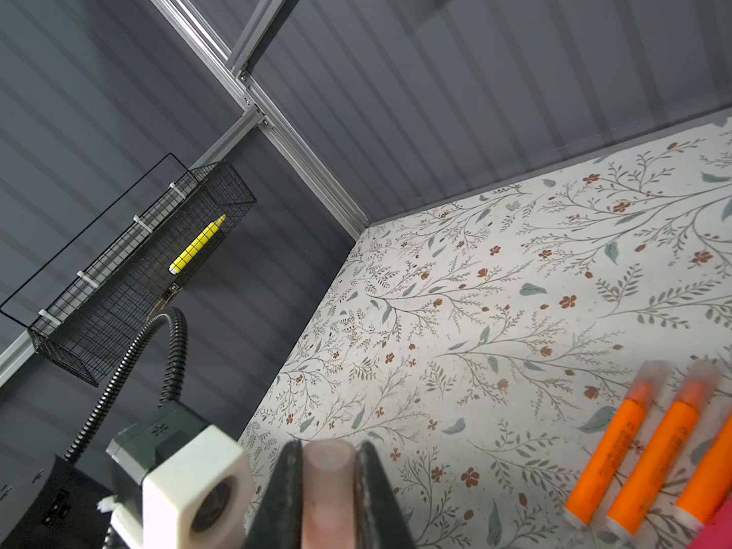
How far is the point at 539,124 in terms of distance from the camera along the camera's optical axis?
1.824 feet

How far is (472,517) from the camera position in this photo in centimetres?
31.4

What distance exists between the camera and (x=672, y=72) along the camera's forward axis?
1.462 feet

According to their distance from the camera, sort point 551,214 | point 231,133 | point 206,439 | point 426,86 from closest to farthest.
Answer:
1. point 206,439
2. point 551,214
3. point 426,86
4. point 231,133

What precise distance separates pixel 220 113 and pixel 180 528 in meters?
0.782

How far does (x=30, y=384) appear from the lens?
482mm

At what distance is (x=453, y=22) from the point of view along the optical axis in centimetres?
49.7

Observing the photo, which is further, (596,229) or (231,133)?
(231,133)

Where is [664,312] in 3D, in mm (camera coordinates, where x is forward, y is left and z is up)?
(329, -259, -30)

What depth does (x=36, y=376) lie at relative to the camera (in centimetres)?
48.7

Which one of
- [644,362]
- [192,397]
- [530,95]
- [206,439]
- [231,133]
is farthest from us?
[231,133]

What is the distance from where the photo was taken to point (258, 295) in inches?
29.18

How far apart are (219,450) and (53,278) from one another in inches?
23.69

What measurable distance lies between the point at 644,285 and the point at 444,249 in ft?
0.934

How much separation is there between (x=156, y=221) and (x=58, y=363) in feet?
0.931

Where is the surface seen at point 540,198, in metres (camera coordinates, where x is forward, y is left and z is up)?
(0.527, -0.251, 0.105)

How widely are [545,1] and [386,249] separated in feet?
1.434

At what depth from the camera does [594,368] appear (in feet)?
1.094

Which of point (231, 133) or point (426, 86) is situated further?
point (231, 133)

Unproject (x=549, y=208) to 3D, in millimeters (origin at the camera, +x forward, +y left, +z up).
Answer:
(501, -251, 86)

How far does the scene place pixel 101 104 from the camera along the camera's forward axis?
1.866 feet

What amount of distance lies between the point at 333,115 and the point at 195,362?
554mm

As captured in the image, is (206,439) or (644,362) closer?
(206,439)
